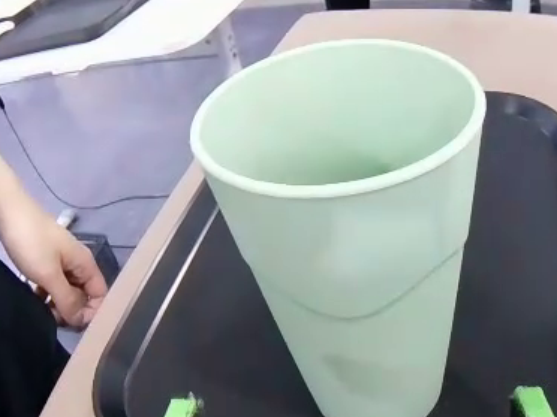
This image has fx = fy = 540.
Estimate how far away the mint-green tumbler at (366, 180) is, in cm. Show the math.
Actual size ≈ 12.6 cm
Edge pixels: (301, 49), (448, 345)
Size in the image = √((448 - 301)² + (345 - 49)²) = 330 px
Distance = focal length · actual size / size in the image = 540 · 12.6 / 330 = 20.6 cm
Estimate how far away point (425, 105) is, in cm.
17.9
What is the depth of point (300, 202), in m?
0.130
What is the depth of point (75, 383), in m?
0.291
